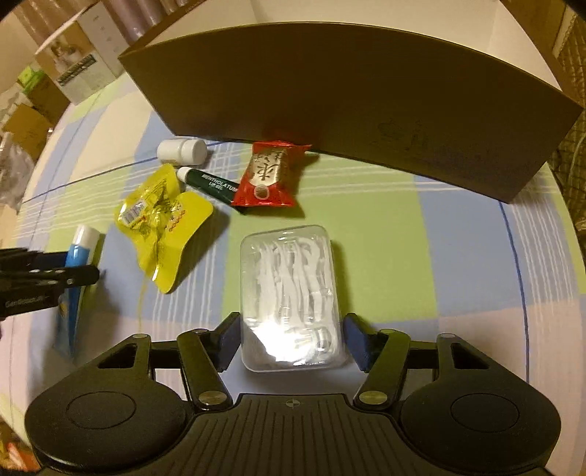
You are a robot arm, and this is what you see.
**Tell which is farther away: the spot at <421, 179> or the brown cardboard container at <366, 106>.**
The spot at <421, 179>.

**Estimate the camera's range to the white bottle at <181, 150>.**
0.224 meters.

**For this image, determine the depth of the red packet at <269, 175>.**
0.188 meters.

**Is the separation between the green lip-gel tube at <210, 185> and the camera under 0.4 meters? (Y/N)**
Y.

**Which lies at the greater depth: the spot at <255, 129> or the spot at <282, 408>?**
The spot at <255, 129>.

